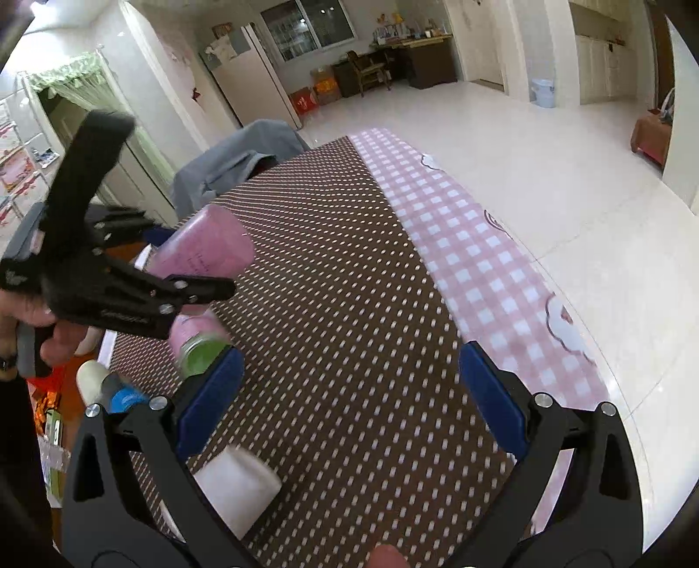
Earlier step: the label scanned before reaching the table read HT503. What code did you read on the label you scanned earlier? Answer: The label I scanned earlier read HT503.
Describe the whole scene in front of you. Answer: A long table with a dark dotted cover and a pink checked border stands in a bright room with a pale, shiny floor. Several cylindrical objects are at its near left side, where a person's hand is holding a black gripper device. A refrigerator, a desk with a chair and a window are in the background.
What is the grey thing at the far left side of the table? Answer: A cloth draped over a chair
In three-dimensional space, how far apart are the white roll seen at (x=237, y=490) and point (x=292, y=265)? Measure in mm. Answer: approximately 256 millimeters
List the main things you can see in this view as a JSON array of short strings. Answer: ["table with a brown dotted cover", "pink cylindrical containers", "white cylindrical object", "grey cloth over a chair", "black gripper with blue pads", "person's hand", "refrigerator", "desk", "wooden chair", "window", "green curtain", "light blue bin"]
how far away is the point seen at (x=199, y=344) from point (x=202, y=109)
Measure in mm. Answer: approximately 2699 millimeters
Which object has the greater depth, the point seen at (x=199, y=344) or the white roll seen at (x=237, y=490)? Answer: the point seen at (x=199, y=344)
